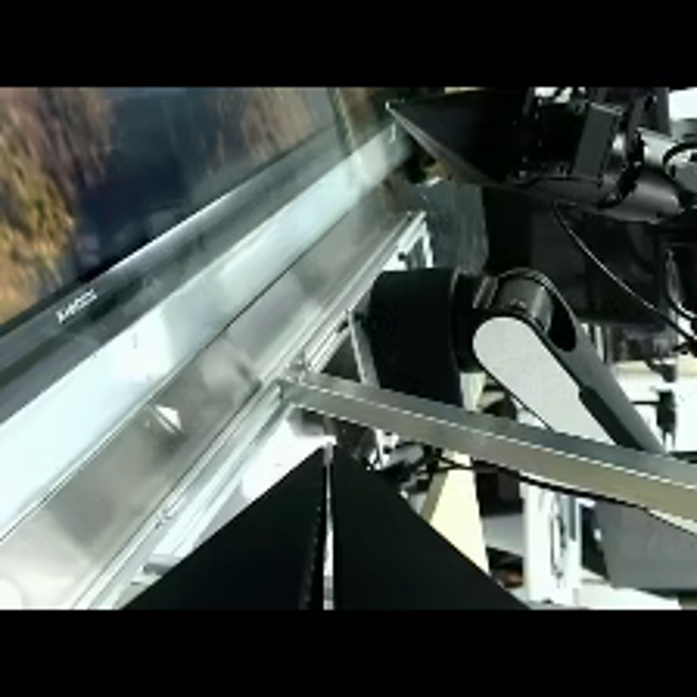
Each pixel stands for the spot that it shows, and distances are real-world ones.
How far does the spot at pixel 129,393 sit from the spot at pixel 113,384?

~1.3 cm

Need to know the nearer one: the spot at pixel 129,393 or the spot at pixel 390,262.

the spot at pixel 129,393

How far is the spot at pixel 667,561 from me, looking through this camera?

~167.3 cm

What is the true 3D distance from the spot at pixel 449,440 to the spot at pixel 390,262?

~30.4 cm

